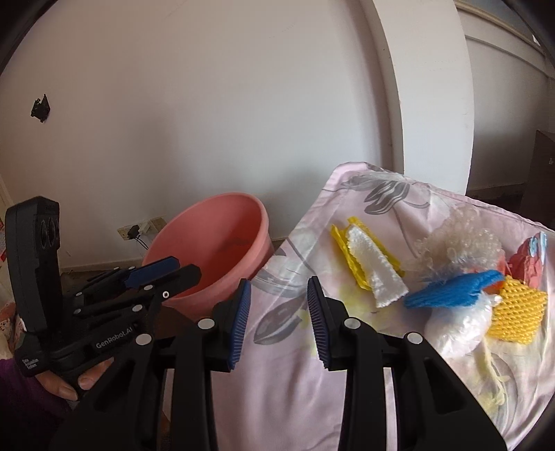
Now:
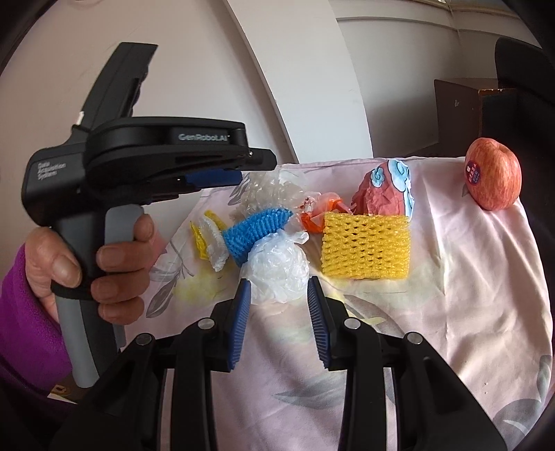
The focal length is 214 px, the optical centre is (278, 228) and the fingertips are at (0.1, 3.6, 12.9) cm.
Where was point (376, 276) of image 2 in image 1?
[515, 340]
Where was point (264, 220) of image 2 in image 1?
[479, 280]
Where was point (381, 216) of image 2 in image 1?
[535, 289]
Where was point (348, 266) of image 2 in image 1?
[504, 329]
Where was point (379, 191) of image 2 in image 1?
[532, 261]
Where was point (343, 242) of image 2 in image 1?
[510, 307]
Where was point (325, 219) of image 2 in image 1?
[505, 282]
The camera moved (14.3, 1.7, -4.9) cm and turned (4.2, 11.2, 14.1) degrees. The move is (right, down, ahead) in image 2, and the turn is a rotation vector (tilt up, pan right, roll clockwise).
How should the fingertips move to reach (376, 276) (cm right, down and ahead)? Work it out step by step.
Same point in image 1: (515, 340)
Lens distortion: too large to triangulate
Depth: about 16.5 cm
Right of the camera: about 8.3 cm
Down from the camera: about 4.1 cm
From the fingertips = (right, down, depth) - fingertips = (8.3, 4.1, 16.5) - (0.1, 3.6, 12.9) = (8.2, 0.5, 3.6) cm
Between the fingers? no
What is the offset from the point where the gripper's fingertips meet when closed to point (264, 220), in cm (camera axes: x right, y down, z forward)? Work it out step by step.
Same point in image 1: (479, 280)
Lens distortion: too large to triangulate
Depth: about 16.5 cm
Right of the camera = (x - centre x) * depth / focal length = (264 - 278) * 16.5 / 214 = -1.1 cm
Down from the camera = (y - centre y) * depth / focal length = (220 - 228) * 16.5 / 214 = -0.6 cm
From the fingertips = (right, down, depth) - fingertips = (-1.1, -0.6, 16.5) - (0.1, 3.6, 12.9) = (-1.2, -4.2, 3.6) cm
Between the fingers? no
